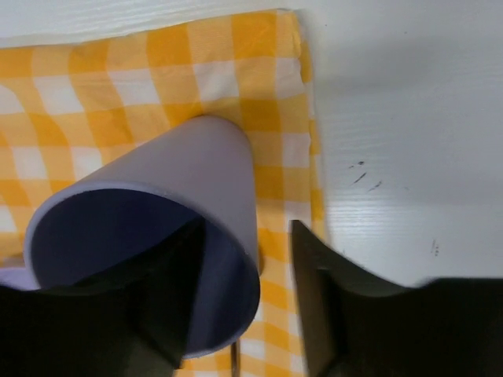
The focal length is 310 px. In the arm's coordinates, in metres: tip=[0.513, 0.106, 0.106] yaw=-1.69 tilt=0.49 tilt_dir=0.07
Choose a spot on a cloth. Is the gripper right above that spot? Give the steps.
Cloth: at (79, 104)
Where the gripper would land: (261, 173)
Offset right in the picture ≈ -0.120 m
Offset up in the picture ≈ 0.048 m
Picture right, in the arm's axes = (cos(yaw), sin(yaw)) = (cos(-1.69), sin(-1.69)) = (-0.119, -0.993)
Picture up, in the arm's axes = (-sin(yaw), cos(yaw)) = (0.993, -0.119)
Move = offset right × picture right + offset up × picture up = -0.120 × (-0.119, -0.993) + 0.048 × (0.993, -0.119) = (0.062, 0.113) m
Goal = tip + move = (0.513, 0.106) + (0.062, 0.113) = (0.575, 0.219) m
Length of the move = √(0.062² + 0.113²) = 0.129 m
Lined up (within 0.02 m)? 0.129 ≥ 0.02, so no
